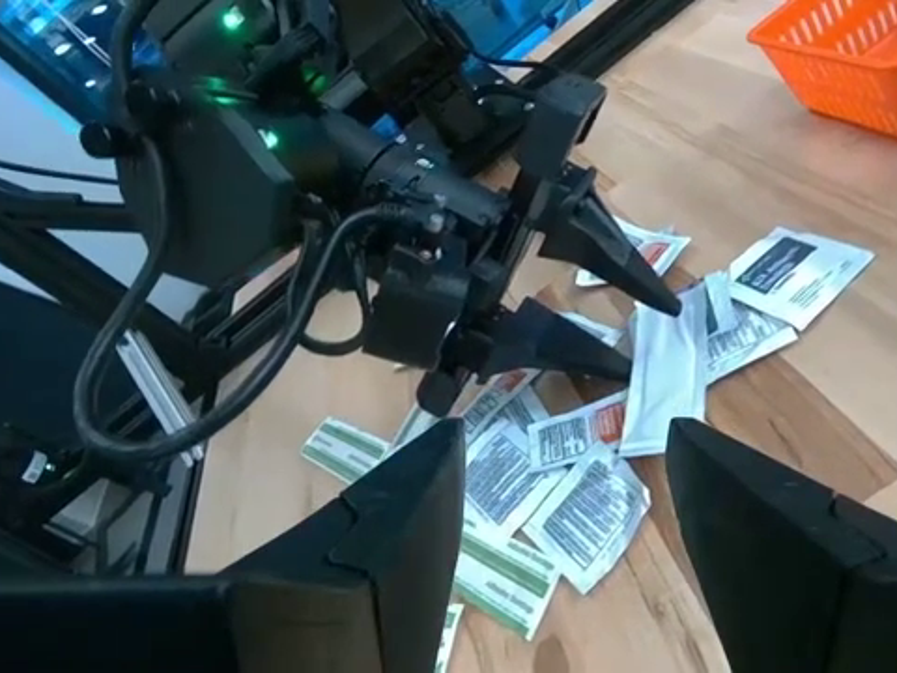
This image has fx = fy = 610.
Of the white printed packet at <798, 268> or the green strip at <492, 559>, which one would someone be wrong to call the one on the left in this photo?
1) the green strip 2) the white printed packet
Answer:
2
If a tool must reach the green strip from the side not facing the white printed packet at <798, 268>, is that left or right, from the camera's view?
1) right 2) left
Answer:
2
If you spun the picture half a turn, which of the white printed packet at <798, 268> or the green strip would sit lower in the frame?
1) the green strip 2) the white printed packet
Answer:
2
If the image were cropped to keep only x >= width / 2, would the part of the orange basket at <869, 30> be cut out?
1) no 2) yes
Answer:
1
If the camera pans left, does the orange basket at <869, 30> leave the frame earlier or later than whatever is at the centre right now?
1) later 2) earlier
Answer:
2
